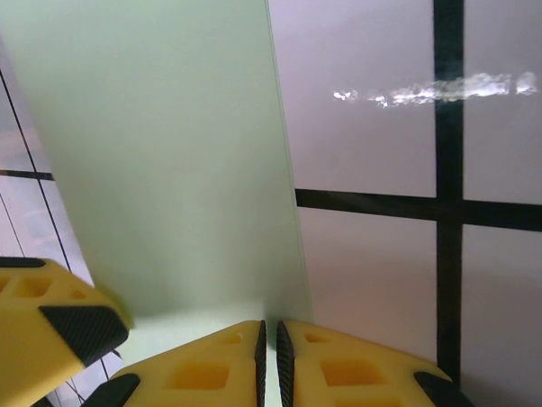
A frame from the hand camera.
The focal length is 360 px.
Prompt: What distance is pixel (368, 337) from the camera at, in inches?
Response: 3.0

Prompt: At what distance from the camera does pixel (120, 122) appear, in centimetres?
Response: 10.2

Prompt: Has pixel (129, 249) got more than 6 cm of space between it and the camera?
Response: yes

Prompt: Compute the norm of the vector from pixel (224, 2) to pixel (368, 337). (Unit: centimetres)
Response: 7.4

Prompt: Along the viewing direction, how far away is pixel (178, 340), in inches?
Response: 5.0

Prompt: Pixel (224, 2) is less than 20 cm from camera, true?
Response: yes

